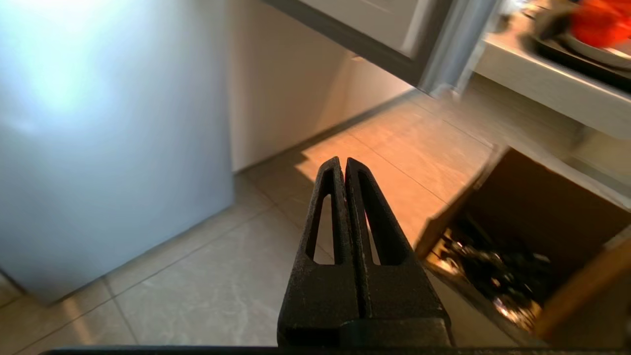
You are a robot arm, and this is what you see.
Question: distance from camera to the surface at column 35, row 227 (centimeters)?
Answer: 69.8

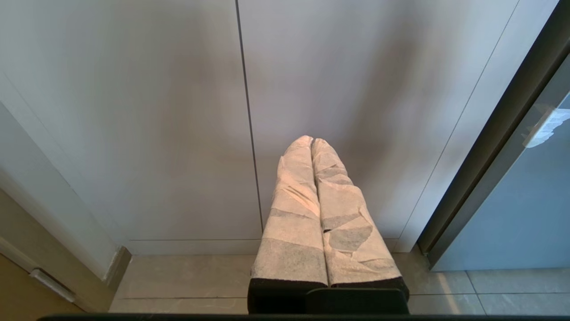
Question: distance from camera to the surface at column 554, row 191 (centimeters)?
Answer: 69.2

